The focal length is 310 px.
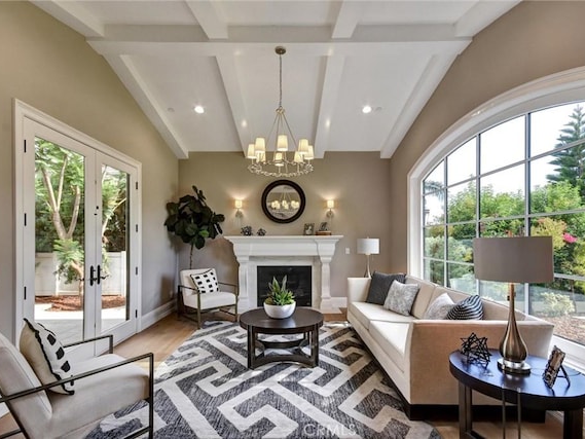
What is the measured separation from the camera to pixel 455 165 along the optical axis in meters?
4.25

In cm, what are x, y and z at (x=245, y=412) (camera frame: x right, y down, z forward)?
(-37, 149, 242)

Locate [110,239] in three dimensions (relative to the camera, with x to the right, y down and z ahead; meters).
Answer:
(-2.31, 0.25, 3.90)

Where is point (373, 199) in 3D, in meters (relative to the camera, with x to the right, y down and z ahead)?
(1.54, -0.37, 6.05)

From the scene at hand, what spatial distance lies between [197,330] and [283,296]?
1.80 m

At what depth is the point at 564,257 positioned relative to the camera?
257 centimetres

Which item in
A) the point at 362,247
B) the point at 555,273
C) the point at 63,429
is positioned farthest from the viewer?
the point at 362,247

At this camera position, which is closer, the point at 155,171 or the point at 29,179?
the point at 29,179

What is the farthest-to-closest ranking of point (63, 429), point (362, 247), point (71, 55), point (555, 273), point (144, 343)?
point (362, 247) → point (144, 343) → point (71, 55) → point (555, 273) → point (63, 429)

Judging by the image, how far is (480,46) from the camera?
11.0ft

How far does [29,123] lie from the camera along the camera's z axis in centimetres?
266

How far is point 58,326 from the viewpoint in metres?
3.03

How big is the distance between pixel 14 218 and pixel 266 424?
2.58m

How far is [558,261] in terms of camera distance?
2613 mm

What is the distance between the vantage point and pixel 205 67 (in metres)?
4.03

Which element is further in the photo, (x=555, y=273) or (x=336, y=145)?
(x=336, y=145)

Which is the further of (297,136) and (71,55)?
(297,136)

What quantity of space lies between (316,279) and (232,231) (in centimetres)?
181

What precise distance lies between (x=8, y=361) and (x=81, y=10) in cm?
323

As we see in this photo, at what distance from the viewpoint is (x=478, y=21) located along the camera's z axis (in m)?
3.20

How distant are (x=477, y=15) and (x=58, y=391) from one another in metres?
4.56

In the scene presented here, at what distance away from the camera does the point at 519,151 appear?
3.10m

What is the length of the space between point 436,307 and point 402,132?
3.22 metres
